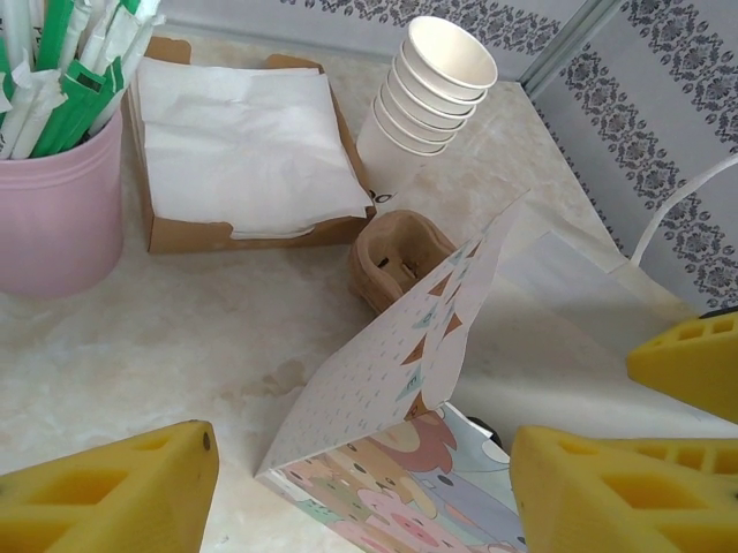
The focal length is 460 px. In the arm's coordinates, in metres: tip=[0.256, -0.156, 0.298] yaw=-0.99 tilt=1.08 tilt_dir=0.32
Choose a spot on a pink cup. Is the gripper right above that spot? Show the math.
Pink cup: at (60, 201)
Spot straight below the gripper: (182, 525)
Offset right in the image ≈ -0.116 m
Offset up in the image ≈ 0.154 m
Image right, in the arm's axes = (cos(yaw), sin(yaw)) = (cos(-0.99), sin(-0.99)) = (0.549, -0.836)
Image up, in the arm's axes = (-sin(yaw), cos(yaw)) = (0.836, 0.549)
Move = offset right · image right + offset up · image up = -0.116 · (0.549, -0.836) + 0.154 · (0.836, 0.549) = (0.065, 0.182) m
Goal = tip + move = (0.256, -0.156) + (0.065, 0.182) = (0.321, 0.026) m
Distance to move = √(0.065² + 0.182²) = 0.193 m
Lined up (within 0.02 m)? 0.193 ≥ 0.02, so no
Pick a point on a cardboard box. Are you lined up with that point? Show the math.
Cardboard box: at (167, 236)
Spot straight below the gripper: (182, 525)
Offset right in the image ≈ -0.059 m
Offset up in the image ≈ 0.206 m
Image right, in the arm's axes = (cos(yaw), sin(yaw)) = (cos(-0.99), sin(-0.99)) = (0.549, -0.836)
Image up, in the arm's axes = (-sin(yaw), cos(yaw)) = (0.836, 0.549)
Move = offset right · image right + offset up · image up = -0.059 · (0.549, -0.836) + 0.206 · (0.836, 0.549) = (0.140, 0.162) m
Goal = tip + move = (0.256, -0.156) + (0.140, 0.162) = (0.396, 0.006) m
Distance to move = √(0.140² + 0.162²) = 0.214 m
Lined up (within 0.02 m)? 0.214 ≥ 0.02, so no
